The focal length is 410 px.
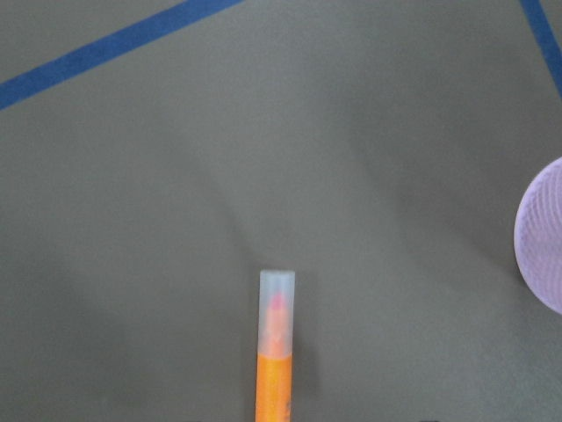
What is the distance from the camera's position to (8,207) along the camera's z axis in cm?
18.0

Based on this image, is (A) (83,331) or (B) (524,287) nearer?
(A) (83,331)

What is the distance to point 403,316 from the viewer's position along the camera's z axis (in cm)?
19.9

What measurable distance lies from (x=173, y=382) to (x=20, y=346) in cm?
7.0

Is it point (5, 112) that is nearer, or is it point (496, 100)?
point (5, 112)

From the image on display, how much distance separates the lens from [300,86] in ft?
0.625

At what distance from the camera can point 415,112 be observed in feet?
0.643

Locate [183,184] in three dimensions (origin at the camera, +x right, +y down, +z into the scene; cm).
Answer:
(-4.5, -1.3, 18.6)

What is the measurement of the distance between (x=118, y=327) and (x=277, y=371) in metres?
0.076

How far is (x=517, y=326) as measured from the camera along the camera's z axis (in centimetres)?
20.5

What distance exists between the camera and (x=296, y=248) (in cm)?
19.2

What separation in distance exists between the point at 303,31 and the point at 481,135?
0.100 m

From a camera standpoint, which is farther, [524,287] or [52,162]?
[524,287]

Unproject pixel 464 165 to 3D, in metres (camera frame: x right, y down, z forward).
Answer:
(0.090, -0.023, 0.199)

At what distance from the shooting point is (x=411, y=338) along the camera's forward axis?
0.655 feet

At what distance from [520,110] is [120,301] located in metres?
0.212

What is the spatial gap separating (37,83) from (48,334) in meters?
0.112

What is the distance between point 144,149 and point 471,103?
6.20 inches

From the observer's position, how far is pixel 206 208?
18.8 centimetres

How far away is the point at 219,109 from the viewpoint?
187mm

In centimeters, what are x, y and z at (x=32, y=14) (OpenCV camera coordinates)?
(-10.9, -8.7, 17.8)
